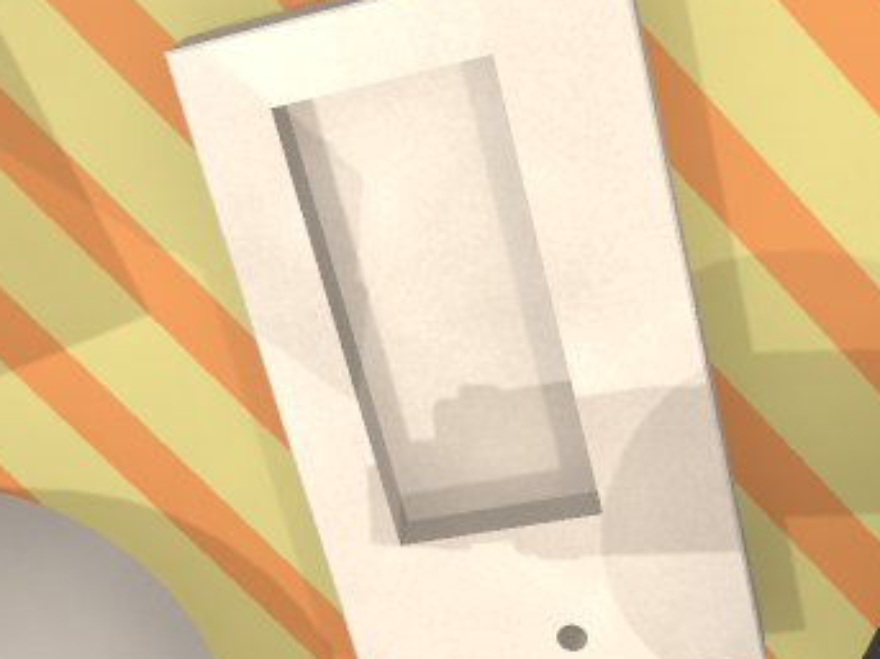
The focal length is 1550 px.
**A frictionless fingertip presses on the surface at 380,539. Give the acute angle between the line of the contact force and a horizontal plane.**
89 deg.

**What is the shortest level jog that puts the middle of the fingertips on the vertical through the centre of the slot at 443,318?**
3 cm.

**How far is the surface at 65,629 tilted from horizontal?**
90 deg.

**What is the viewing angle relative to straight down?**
23 deg.

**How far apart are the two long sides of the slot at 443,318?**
3 cm.

